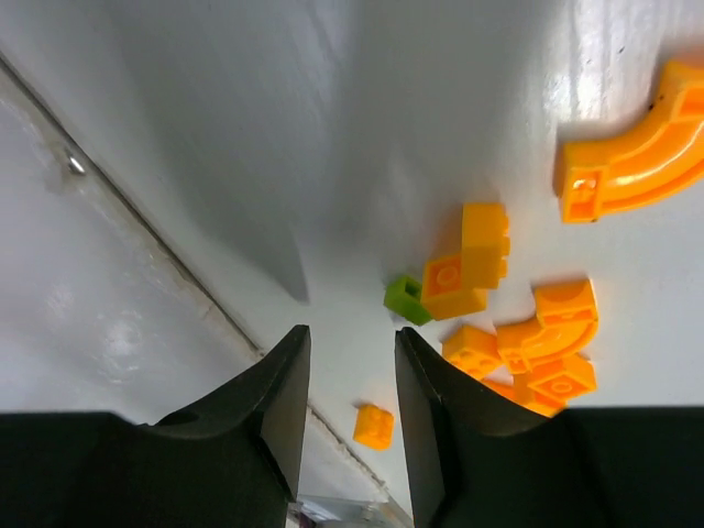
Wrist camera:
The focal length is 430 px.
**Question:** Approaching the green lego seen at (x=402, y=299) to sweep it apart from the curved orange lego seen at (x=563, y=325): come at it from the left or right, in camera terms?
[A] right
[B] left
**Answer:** [A] right

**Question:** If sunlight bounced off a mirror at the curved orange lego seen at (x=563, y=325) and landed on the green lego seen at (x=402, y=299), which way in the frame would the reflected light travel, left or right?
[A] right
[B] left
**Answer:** [B] left

